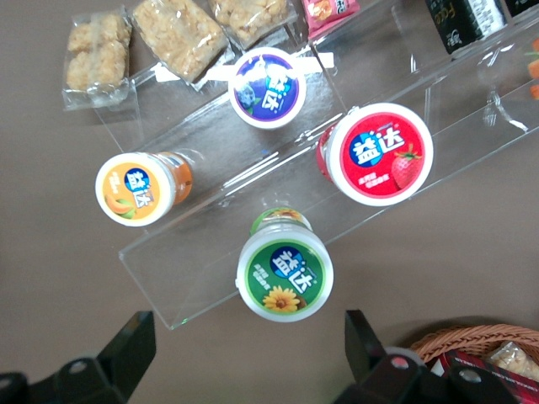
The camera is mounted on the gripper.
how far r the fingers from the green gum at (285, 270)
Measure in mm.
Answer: 34mm
